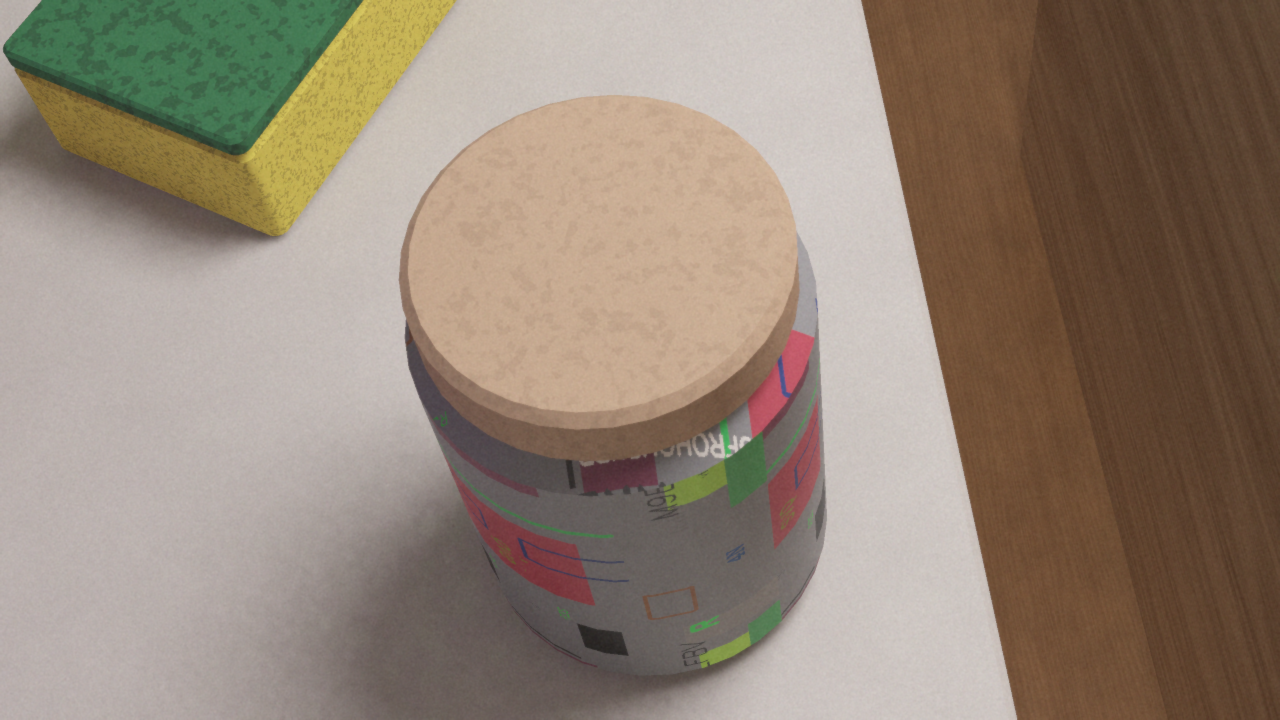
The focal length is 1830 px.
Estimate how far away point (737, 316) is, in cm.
29.8
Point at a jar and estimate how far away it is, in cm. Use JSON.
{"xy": [624, 377], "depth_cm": 29.4}
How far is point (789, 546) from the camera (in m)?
0.356
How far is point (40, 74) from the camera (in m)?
0.438
